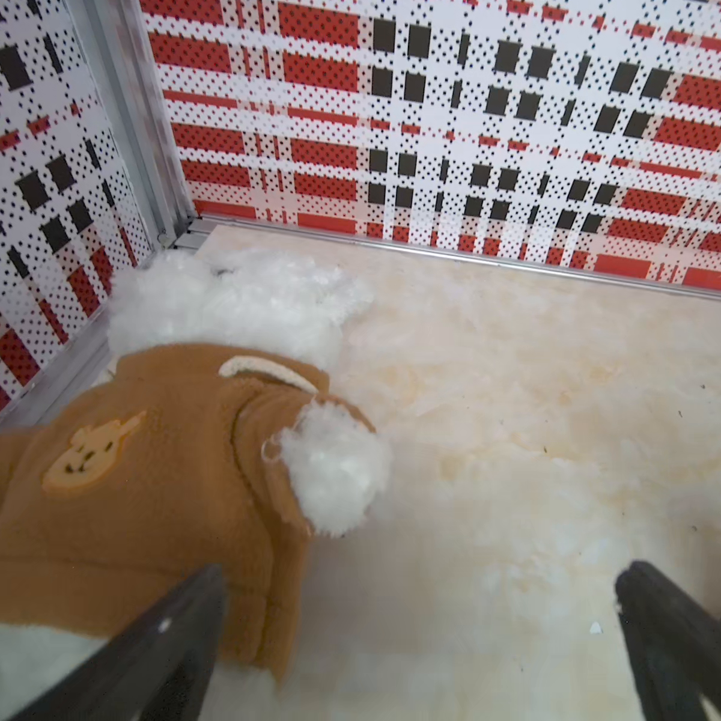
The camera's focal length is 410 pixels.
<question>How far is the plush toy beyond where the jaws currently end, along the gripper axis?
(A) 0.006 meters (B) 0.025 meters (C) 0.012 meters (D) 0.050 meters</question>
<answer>(D)</answer>
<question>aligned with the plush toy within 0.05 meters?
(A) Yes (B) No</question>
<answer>(B)</answer>
